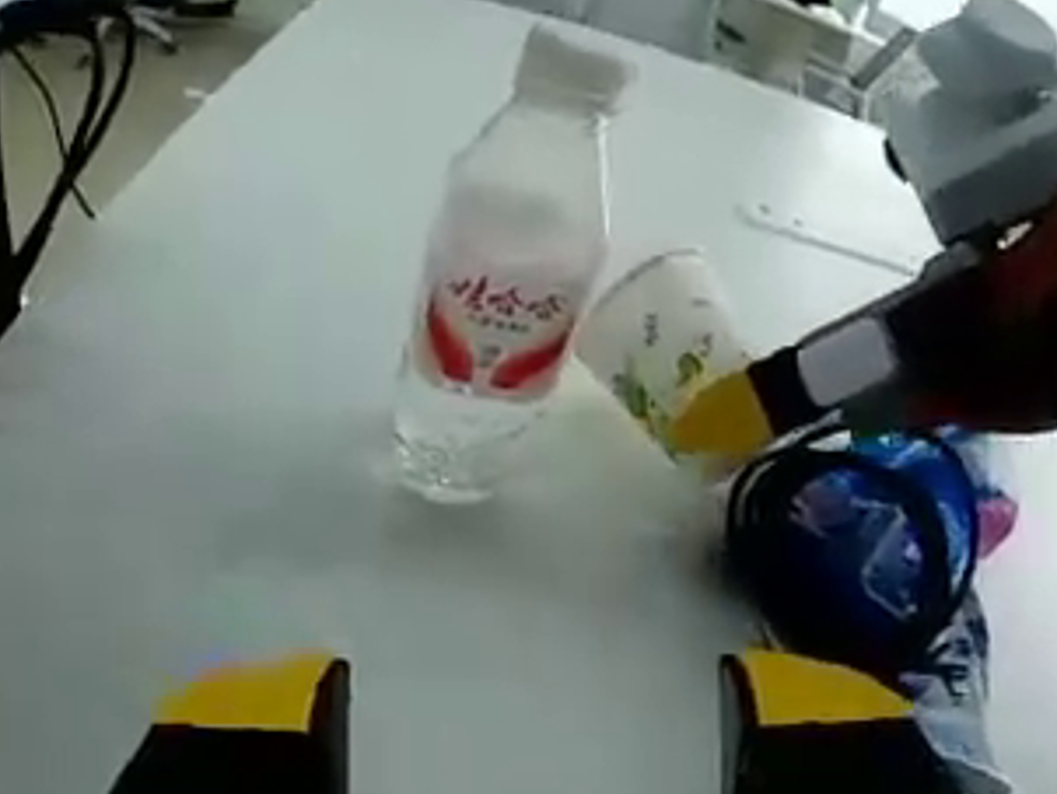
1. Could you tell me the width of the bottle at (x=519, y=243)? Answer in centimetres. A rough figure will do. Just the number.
5
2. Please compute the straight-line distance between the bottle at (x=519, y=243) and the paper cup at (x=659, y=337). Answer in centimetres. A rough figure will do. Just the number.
9
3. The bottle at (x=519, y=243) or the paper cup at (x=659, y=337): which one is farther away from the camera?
paper cup
